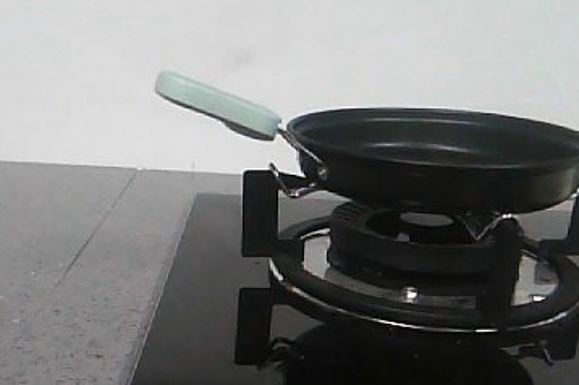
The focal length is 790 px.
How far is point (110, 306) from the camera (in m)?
0.42
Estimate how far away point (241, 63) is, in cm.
69.2
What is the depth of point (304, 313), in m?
0.41
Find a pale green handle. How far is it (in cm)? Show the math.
Pixel: (254, 120)
Opposite edges: (155, 82), (277, 129)
Size in the image = √((277 - 155)² + (129 - 82)²) = 131 px
Real size ≈ 6.1 cm
Distance from the camera = focal length × real size / size in the image = 790 × 6.1 / 131 = 36.8 cm
